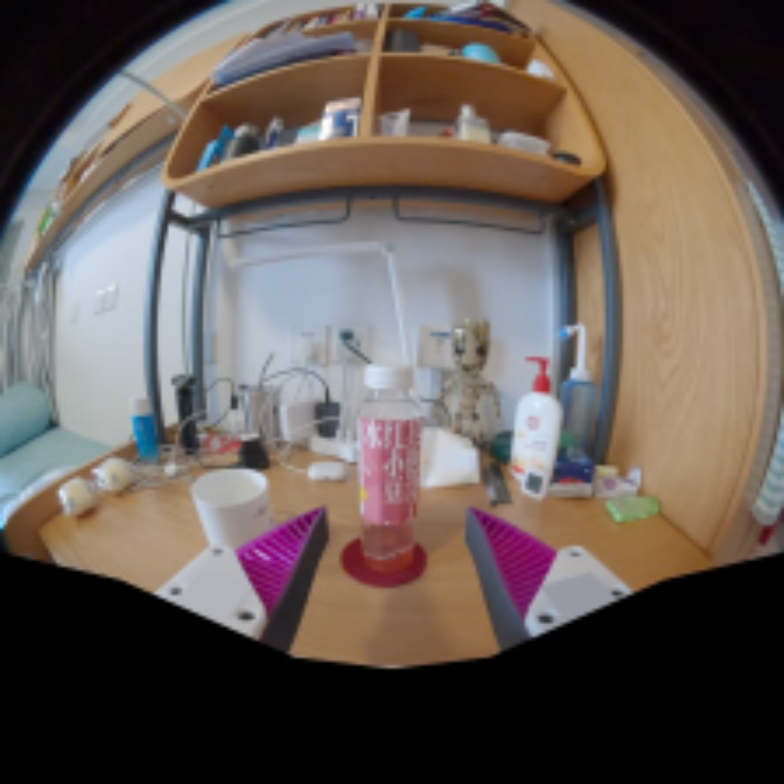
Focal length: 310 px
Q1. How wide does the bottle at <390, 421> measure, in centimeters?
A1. Around 4.5 centimeters, I'd say.

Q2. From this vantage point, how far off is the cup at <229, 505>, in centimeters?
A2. It's roughly 20.5 centimeters from the lens.

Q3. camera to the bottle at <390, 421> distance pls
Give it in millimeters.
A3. It's about 226 millimeters away.

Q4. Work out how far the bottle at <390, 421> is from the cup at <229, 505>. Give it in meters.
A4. Straight line: 0.146 meters.

